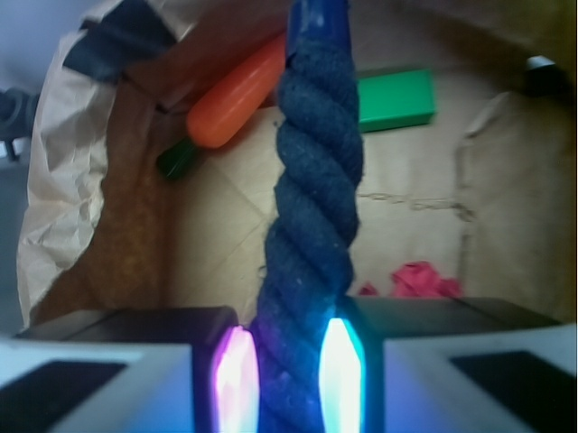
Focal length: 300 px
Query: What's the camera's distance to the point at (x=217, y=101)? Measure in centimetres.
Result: approximately 17.5 cm
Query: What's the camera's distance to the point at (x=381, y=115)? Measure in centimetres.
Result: approximately 17.3 cm
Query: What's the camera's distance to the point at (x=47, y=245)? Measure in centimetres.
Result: approximately 10.1 cm
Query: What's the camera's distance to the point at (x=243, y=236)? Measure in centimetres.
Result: approximately 19.5 cm
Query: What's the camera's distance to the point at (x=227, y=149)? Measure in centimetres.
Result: approximately 20.2 cm
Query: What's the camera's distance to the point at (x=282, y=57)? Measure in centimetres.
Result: approximately 16.7 cm
